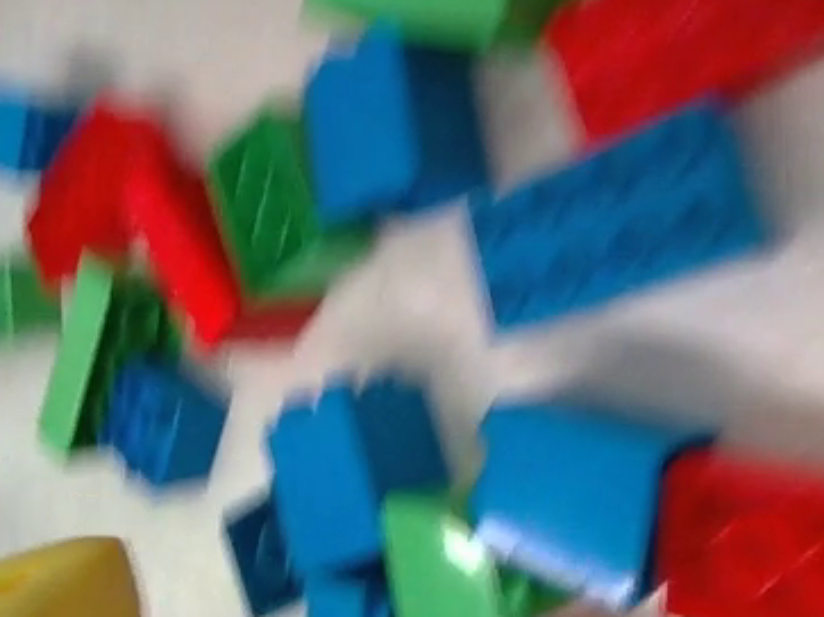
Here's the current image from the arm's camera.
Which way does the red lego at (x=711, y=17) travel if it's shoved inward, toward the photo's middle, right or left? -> Left
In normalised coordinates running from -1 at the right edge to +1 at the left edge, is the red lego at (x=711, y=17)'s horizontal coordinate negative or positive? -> Negative
